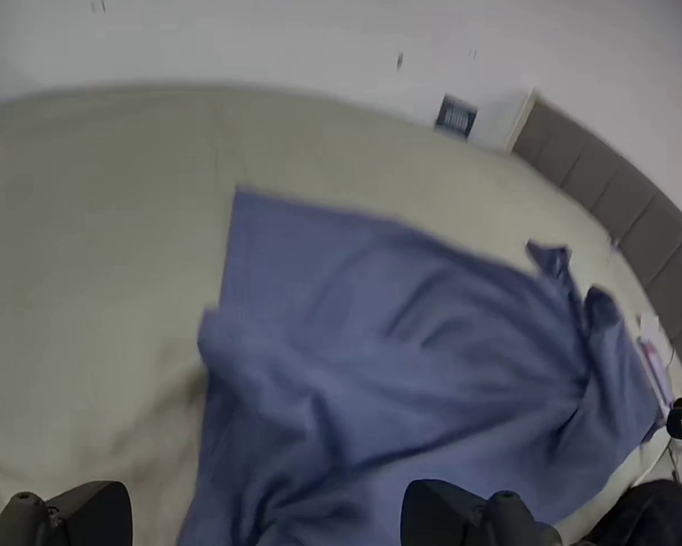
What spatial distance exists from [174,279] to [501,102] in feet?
4.793

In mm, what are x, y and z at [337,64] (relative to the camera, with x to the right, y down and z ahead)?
(26, -717, 980)

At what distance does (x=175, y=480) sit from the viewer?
0.132 m

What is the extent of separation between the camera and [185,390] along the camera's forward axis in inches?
6.62

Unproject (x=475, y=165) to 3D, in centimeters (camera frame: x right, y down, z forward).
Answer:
(37.3, -30.0, 82.9)

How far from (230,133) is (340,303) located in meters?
0.348

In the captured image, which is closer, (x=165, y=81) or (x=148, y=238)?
(x=148, y=238)

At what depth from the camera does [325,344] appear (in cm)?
21.6

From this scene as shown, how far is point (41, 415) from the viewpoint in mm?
116

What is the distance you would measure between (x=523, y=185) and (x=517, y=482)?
38.67 inches

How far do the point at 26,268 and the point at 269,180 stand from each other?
270mm

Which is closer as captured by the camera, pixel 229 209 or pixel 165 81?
pixel 229 209

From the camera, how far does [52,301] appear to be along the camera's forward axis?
0.553 ft

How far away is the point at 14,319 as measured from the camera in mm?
145

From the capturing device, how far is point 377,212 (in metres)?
0.390

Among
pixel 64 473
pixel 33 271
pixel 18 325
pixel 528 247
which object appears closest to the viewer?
pixel 64 473

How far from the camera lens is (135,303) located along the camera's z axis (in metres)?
0.194

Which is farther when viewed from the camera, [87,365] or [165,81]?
[165,81]

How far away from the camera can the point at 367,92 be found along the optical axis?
3.514ft

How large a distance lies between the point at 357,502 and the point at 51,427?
0.594 ft

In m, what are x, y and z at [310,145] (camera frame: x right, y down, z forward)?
(-0.041, -0.204, 0.494)

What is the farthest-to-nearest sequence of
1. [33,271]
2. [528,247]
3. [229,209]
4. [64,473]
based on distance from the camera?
[528,247]
[229,209]
[33,271]
[64,473]

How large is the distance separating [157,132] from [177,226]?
0.252 meters
